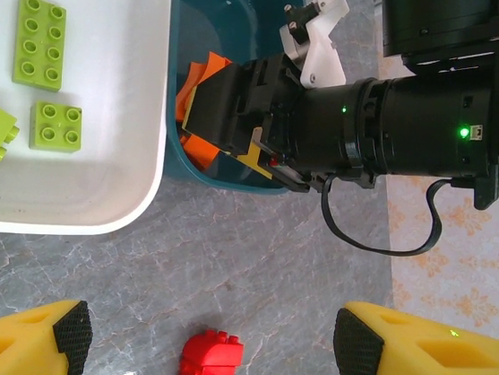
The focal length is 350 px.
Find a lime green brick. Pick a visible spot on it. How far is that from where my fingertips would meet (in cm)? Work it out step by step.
Where the fingertips would meet: at (212, 318), depth ≈ 9.4 cm
Lime green brick: at (39, 42), depth ≈ 25.4 cm
Ahead = object depth − fingertip depth = 25.4 − 9.4 = 16.0 cm
Right of the fingertips ≈ -12.4 cm
Down from the fingertips ≈ -14.0 cm
Total distance = √(ahead² + right² + down²) = √(16.0² + (-12.4)² + (-14.0)²) = 24.6 cm
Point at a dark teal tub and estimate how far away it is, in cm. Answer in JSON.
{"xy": [227, 12], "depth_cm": 38.4}
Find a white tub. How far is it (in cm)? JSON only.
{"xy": [88, 191], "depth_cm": 27.8}
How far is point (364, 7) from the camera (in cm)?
58.3
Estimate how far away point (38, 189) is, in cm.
25.7
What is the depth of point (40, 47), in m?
0.255
